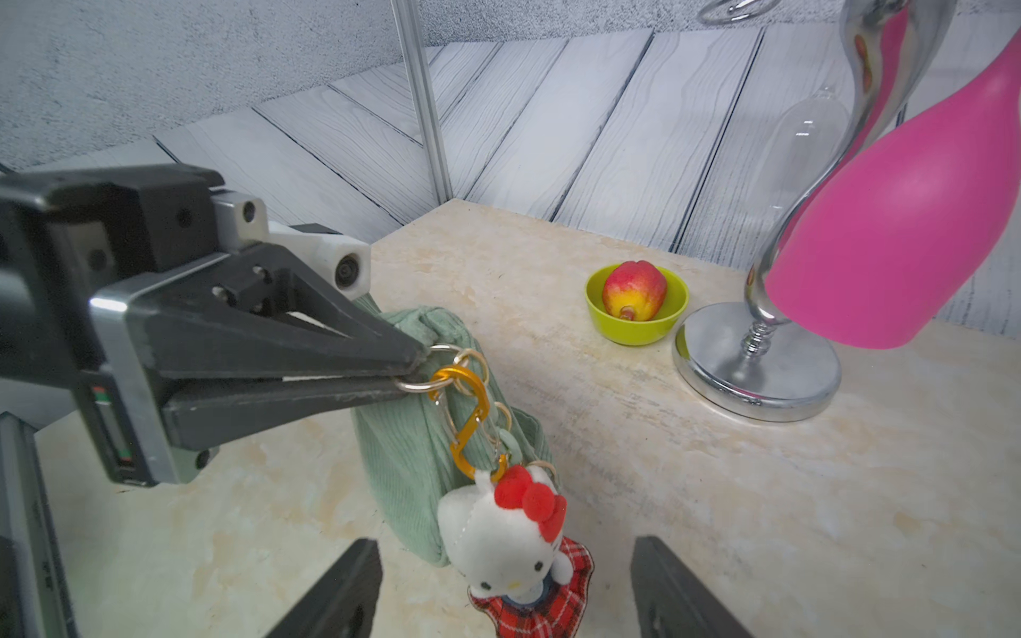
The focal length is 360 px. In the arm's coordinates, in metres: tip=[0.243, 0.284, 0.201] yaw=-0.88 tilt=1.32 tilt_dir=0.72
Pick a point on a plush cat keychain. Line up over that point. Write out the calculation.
Plush cat keychain: at (526, 570)
Going straight down, the gripper lands at: (528, 630)
Gap right in the picture ≈ 0.003 m
Gap up in the picture ≈ 0.011 m
Picture right, in the arm's axes = (cos(yaw), sin(yaw)) = (cos(-0.88), sin(-0.88)) = (0.637, -0.771)
Picture up, in the arm's axes = (-sin(yaw), cos(yaw)) = (0.771, 0.637)
Move = gap right * picture right + gap up * picture up = 0.003 * (0.637, -0.771) + 0.011 * (0.771, 0.637) = (0.010, 0.005) m
Target = tip + move = (0.243, 0.284) + (0.010, 0.005) = (0.253, 0.289) m
Distance to move = sqrt(0.010^2 + 0.005^2) = 0.011 m
Lined up before the move (within 0.02 m)? 0.011 < 0.02, so yes
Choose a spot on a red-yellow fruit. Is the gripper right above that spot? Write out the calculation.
Red-yellow fruit: at (636, 284)
Going straight down, the gripper lands at: (528, 630)
Gap right in the picture ≈ 0.121 m
Gap up in the picture ≈ 0.279 m
Picture right, in the arm's axes = (cos(yaw), sin(yaw)) = (cos(-0.88), sin(-0.88)) = (0.637, -0.771)
Picture up, in the arm's axes = (-sin(yaw), cos(yaw)) = (0.771, 0.637)
Move = gap right * picture right + gap up * picture up = 0.121 * (0.637, -0.771) + 0.279 * (0.771, 0.637) = (0.292, 0.084) m
Target = tip + move = (0.243, 0.284) + (0.292, 0.084) = (0.535, 0.368) m
Distance to move = sqrt(0.292^2 + 0.084^2) = 0.304 m
Lined up (within 0.02 m)? 0.304 >= 0.02, so no
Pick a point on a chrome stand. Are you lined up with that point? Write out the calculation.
Chrome stand: at (753, 362)
Going straight down, the gripper lands at: (528, 630)
Gap right in the picture ≈ 0.218 m
Gap up in the picture ≈ 0.207 m
Picture right, in the arm's axes = (cos(yaw), sin(yaw)) = (cos(-0.88), sin(-0.88)) = (0.637, -0.771)
Picture up, in the arm's axes = (-sin(yaw), cos(yaw)) = (0.771, 0.637)
Move = gap right * picture right + gap up * picture up = 0.218 * (0.637, -0.771) + 0.207 * (0.771, 0.637) = (0.298, -0.036) m
Target = tip + move = (0.243, 0.284) + (0.298, -0.036) = (0.541, 0.248) m
Distance to move = sqrt(0.298^2 + (-0.036)^2) = 0.300 m
Lined up (within 0.02 m)? 0.300 >= 0.02, so no
